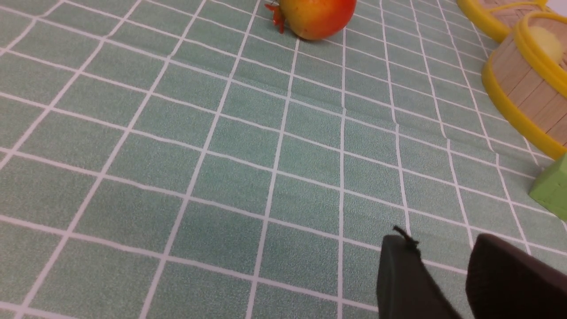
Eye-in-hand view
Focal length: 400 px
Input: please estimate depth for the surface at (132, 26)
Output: 330 millimeters
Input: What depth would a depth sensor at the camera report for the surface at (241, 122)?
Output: 293 millimeters
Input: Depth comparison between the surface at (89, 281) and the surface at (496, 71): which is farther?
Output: The surface at (496, 71)
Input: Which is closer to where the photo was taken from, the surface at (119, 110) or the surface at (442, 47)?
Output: The surface at (119, 110)
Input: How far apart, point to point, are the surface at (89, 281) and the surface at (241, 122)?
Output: 148 millimeters
